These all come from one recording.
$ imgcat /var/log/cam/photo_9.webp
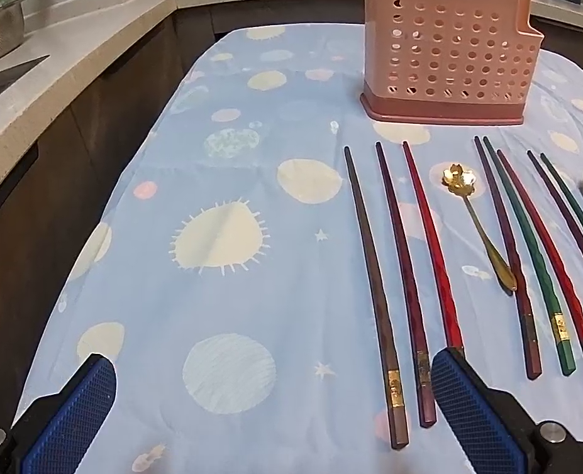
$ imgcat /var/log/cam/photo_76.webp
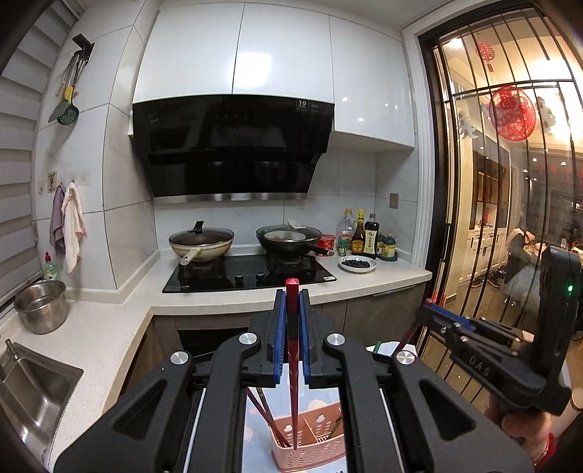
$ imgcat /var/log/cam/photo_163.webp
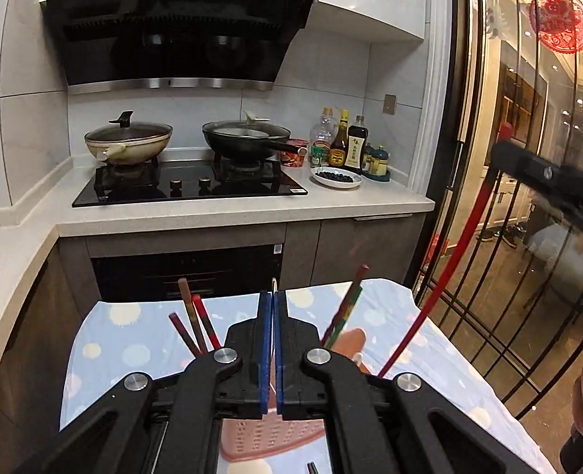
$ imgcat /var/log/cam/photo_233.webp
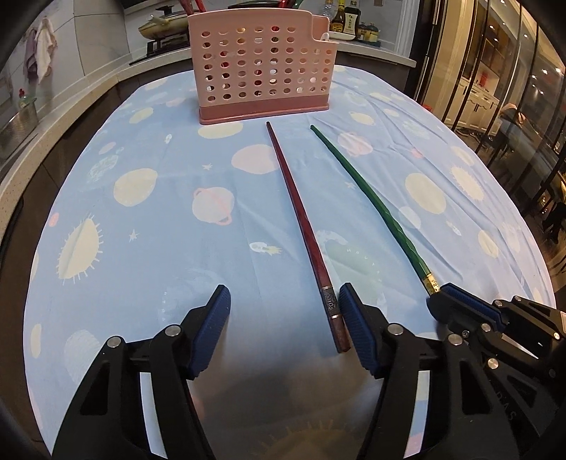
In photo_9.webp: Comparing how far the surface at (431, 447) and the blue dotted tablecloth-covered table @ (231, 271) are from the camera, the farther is the blue dotted tablecloth-covered table @ (231, 271).
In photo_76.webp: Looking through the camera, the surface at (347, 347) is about 70 mm away.
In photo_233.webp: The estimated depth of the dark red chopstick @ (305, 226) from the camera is 151 mm.
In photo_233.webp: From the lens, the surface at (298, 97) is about 250 mm away.
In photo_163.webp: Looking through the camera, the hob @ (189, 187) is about 888 mm away.
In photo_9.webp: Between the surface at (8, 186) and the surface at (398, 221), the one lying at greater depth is the surface at (8, 186).
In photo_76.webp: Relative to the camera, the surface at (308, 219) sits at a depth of 1411 mm.
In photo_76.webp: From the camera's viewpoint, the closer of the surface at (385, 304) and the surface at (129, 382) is the surface at (129, 382).
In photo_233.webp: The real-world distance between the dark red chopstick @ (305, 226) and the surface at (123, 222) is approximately 150 mm.
